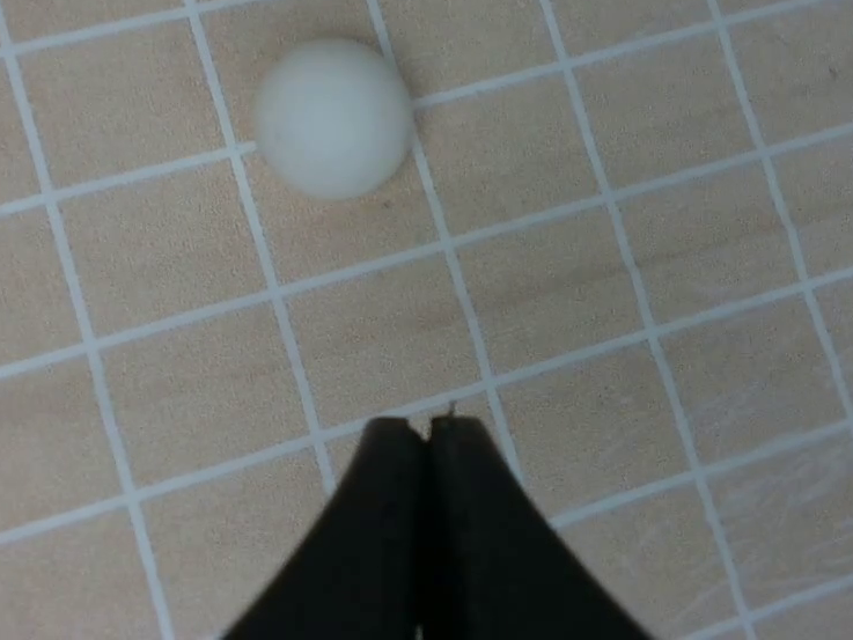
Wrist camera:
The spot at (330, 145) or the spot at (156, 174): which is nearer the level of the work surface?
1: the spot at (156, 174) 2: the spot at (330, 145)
1
